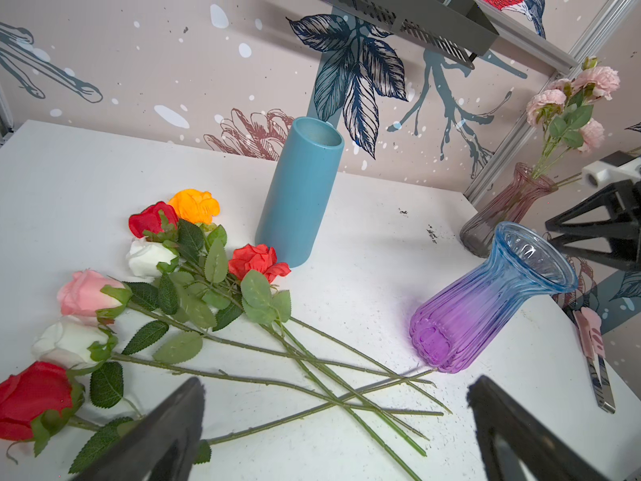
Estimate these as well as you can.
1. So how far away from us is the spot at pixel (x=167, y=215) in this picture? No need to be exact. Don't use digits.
Four hundred six millimetres.
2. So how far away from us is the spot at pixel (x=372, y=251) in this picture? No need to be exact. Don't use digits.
Five hundred sixty-five millimetres.
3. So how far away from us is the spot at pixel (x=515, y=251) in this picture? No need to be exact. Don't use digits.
Three hundred thirty-five millimetres.
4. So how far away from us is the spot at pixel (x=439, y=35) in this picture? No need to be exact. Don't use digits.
Four hundred thirty-three millimetres.
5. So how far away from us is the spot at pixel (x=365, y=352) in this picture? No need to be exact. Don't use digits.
Four hundred four millimetres.
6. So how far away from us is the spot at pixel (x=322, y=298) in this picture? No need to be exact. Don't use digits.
Four hundred forty-seven millimetres.
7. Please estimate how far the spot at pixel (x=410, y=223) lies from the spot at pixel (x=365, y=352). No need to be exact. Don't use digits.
Three hundred eighty-one millimetres.
